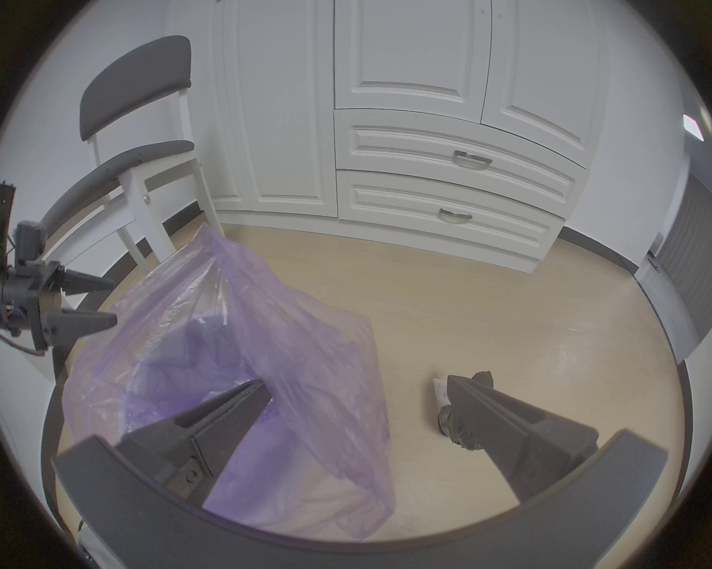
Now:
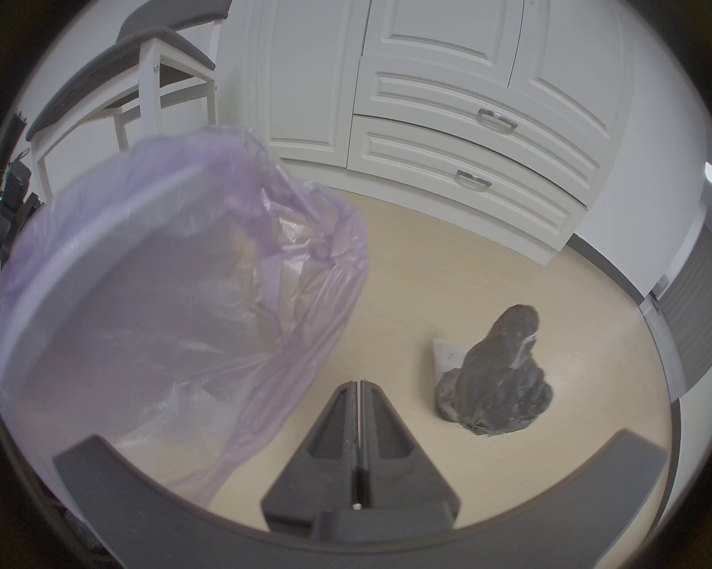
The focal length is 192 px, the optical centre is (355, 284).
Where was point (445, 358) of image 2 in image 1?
[442, 396]
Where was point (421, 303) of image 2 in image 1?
[421, 348]
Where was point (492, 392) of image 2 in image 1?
[464, 428]
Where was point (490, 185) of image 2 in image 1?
[470, 217]
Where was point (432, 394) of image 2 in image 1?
[436, 420]
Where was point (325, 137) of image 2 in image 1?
[313, 192]
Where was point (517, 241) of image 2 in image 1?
[501, 258]
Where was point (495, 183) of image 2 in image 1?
[476, 215]
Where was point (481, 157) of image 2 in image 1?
[459, 195]
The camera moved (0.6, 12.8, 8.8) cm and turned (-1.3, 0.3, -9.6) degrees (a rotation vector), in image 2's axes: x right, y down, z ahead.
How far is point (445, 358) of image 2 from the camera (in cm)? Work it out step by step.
Same point in image 1: (442, 396)
Lens distortion: too large to triangulate
Depth by eye ≈ 23.3 cm
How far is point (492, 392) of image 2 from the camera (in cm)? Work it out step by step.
Same point in image 1: (464, 428)
Lens distortion: too large to triangulate
Depth by eye ≈ 11.6 cm
